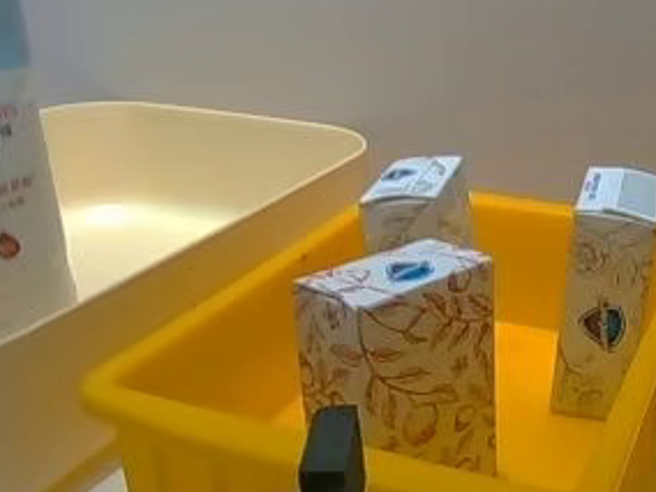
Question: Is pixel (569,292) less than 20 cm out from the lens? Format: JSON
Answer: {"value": false}

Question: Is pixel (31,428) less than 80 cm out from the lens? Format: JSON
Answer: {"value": true}

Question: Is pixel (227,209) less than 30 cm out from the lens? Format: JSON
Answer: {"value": false}

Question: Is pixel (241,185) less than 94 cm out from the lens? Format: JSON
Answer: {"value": true}

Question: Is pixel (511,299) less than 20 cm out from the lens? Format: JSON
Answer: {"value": false}

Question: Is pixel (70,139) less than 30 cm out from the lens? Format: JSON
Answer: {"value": false}

